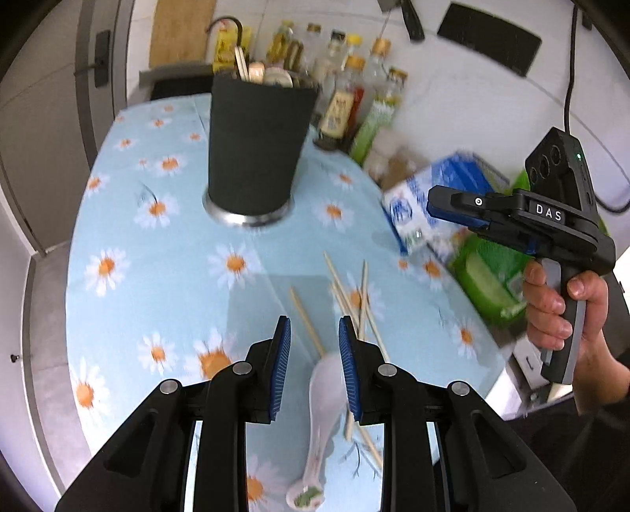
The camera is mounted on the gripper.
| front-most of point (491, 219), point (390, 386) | point (390, 386) |
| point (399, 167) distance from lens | 13.7 in |
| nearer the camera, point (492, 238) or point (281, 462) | point (281, 462) |
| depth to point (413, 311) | 10.3 in |
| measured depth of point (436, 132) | 13.1 in |
